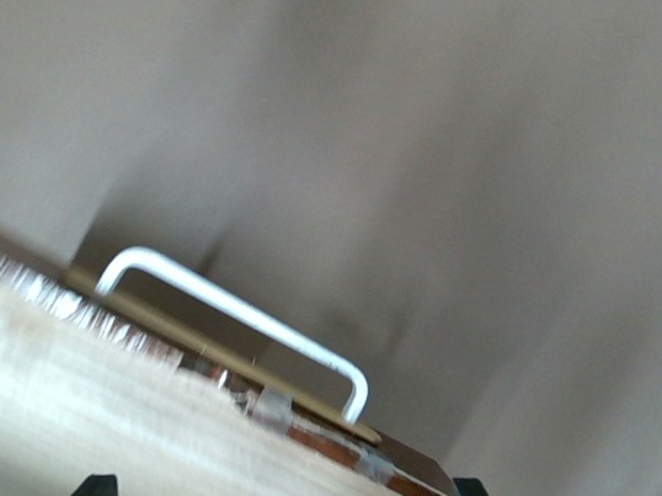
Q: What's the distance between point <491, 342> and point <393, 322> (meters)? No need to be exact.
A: It's about 0.09 m.
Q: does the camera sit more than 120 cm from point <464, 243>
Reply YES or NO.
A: NO
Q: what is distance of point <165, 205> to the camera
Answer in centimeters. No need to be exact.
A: It's about 46 cm away.
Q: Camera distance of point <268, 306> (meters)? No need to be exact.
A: Its depth is about 0.47 m.
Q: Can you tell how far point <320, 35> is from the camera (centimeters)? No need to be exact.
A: I'd estimate 47 cm.
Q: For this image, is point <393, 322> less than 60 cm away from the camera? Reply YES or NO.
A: YES
